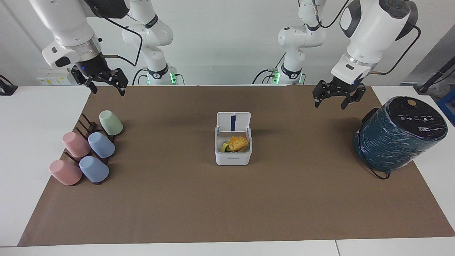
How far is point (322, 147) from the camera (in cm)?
101.5
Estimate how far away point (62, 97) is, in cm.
116.0
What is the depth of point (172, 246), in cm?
77.0
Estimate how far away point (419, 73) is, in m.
2.41
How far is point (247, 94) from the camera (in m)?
1.21
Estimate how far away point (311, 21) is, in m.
1.04
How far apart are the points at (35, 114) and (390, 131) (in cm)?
159.0
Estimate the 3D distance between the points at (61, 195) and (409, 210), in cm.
138.0
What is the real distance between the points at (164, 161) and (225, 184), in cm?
28.6
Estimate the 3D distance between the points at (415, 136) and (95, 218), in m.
1.19
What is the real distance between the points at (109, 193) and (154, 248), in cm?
28.8
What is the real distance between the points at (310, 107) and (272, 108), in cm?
20.3
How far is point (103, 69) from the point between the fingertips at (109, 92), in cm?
12.2
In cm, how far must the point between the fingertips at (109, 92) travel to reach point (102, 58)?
15.0
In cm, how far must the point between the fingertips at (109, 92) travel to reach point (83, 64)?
15.8
